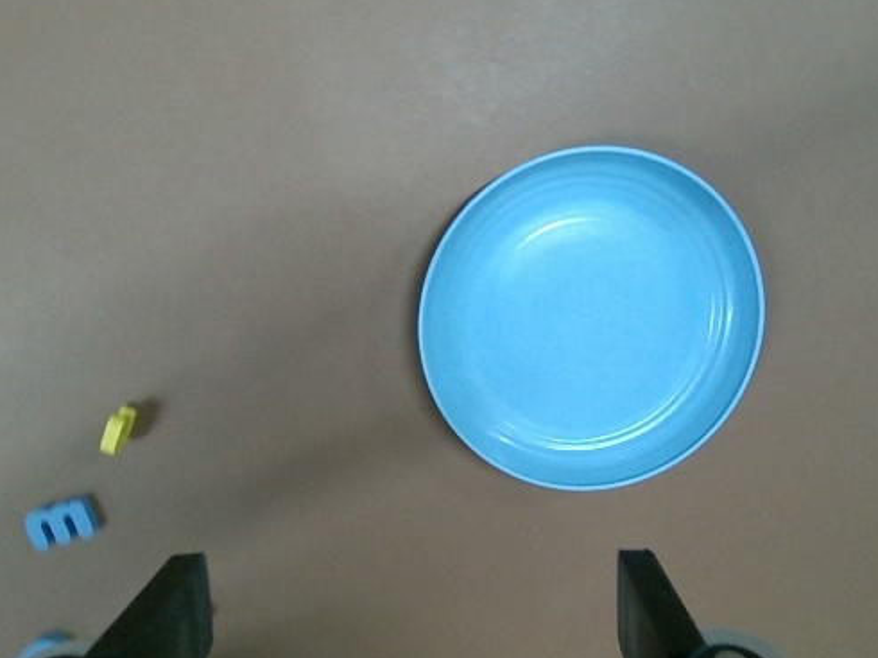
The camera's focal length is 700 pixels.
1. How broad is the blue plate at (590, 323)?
19.7 centimetres
